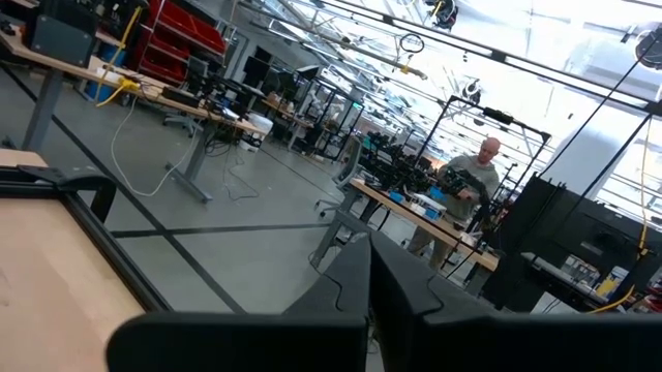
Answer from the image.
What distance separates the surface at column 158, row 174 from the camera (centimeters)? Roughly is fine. 300
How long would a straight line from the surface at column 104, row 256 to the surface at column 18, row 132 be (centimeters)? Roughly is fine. 290
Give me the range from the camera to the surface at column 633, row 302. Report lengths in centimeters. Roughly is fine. 190
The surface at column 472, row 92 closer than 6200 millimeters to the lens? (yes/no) Yes
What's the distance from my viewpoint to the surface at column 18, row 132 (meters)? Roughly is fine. 2.51
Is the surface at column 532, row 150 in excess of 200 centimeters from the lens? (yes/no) Yes
